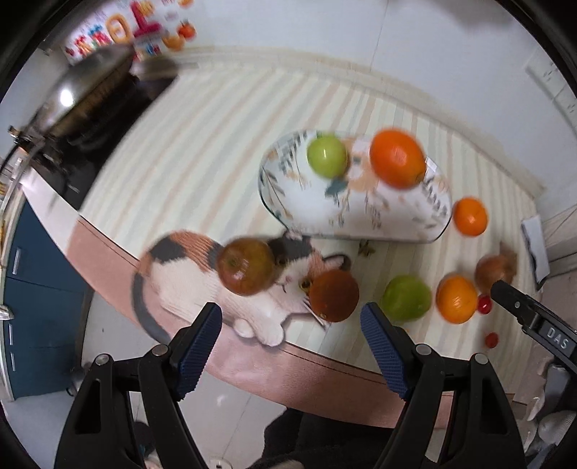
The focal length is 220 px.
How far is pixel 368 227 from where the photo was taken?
263 mm

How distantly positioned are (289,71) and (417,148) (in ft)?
1.102

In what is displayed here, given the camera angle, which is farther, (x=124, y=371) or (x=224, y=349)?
(x=224, y=349)

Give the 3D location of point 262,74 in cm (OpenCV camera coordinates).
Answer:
(-6.0, -36.5, 36.9)

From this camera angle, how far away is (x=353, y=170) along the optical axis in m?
0.290

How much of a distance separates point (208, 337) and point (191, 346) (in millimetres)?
17

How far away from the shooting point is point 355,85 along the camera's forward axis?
0.353 m

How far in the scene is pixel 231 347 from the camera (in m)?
0.237

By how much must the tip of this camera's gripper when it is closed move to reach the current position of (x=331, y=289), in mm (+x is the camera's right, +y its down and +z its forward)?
(41, 9, 81)

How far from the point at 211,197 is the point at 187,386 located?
26.4 centimetres

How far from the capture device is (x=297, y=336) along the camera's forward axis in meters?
0.241

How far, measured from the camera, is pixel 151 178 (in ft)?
0.990

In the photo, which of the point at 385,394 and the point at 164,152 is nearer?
the point at 385,394

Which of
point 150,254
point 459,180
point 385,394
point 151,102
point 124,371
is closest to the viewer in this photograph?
point 124,371

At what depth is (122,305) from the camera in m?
0.247

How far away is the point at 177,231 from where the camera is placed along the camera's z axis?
10.88 inches

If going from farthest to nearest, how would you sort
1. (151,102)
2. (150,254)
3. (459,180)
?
(151,102) > (459,180) > (150,254)

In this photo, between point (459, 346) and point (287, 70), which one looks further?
point (287, 70)

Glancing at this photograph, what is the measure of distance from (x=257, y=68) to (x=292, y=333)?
0.524 meters

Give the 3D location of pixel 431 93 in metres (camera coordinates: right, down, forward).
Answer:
(0.277, -0.298, 0.291)

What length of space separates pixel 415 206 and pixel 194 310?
0.327m

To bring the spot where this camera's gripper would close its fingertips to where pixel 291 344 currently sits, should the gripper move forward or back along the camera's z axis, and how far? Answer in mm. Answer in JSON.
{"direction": "forward", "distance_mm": 108}

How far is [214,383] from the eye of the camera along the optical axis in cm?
88.6

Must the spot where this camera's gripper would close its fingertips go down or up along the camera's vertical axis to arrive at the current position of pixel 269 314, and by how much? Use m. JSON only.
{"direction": "down", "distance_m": 0.047}

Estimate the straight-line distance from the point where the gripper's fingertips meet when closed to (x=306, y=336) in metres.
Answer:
0.133

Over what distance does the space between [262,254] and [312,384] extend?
165mm

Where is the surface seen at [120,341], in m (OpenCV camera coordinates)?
(-0.997, 0.567, 0.918)
